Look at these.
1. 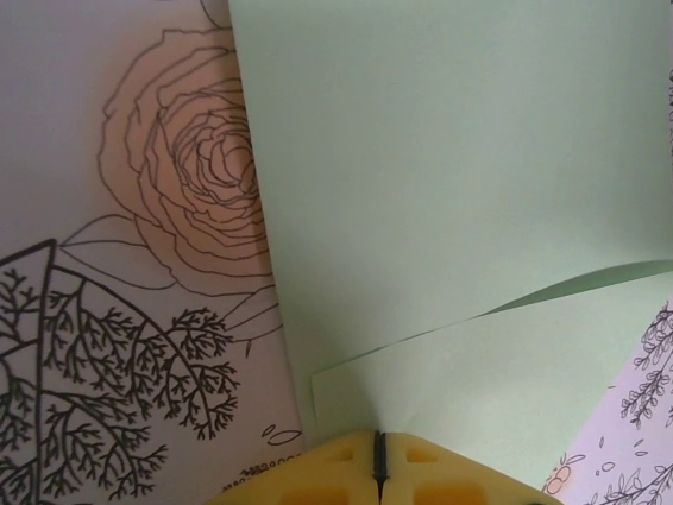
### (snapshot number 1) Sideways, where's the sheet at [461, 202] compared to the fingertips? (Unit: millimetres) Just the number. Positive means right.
+16

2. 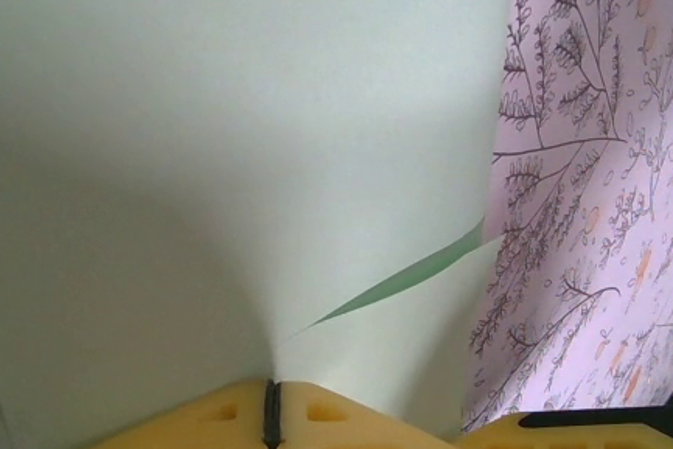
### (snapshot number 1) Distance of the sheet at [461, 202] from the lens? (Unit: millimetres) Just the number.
92

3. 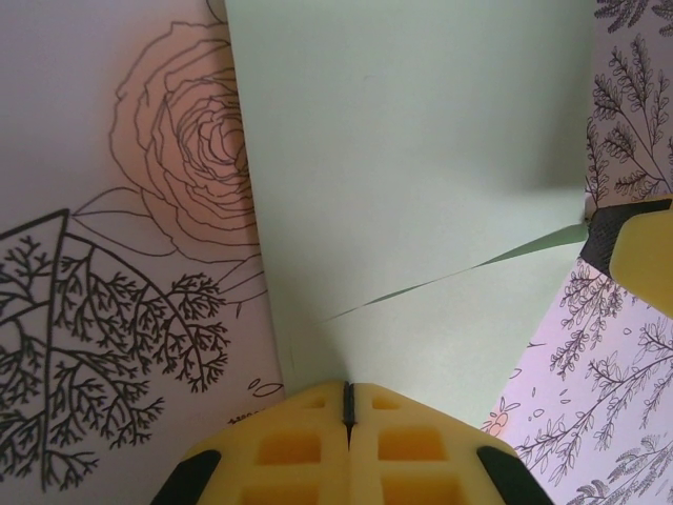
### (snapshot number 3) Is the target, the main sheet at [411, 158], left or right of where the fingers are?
right

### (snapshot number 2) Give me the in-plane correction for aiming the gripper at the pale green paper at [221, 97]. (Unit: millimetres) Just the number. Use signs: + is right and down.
[-6, -51]

